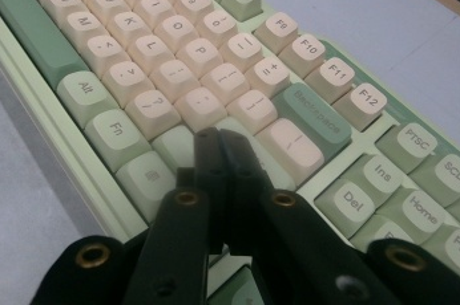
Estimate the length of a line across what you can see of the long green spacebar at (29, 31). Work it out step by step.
True size ≈ 1.7 cm
Endpoints: (19, 39), (49, 18)
Apparent size = √((49 − 19)² + (39 − 18)²) = 37 px
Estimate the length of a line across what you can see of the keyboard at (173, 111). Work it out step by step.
True size ≈ 20.7 cm
Endpoints: (15, 90), (459, 150)
Apparent size = √((459 − 15)² + (150 − 90)²) = 448 px
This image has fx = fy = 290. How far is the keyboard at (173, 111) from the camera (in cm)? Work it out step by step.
Distance from the camera = focal length × true size / apparent size = 290 × 20.7 / 448 = 13.4 cm
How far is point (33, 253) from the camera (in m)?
0.108
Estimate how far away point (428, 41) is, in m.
0.247
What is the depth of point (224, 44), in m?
0.142
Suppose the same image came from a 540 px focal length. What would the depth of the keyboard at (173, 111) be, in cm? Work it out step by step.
Distance from the camera = focal length × true size / apparent size = 540 × 20.7 / 448 = 25.0 cm
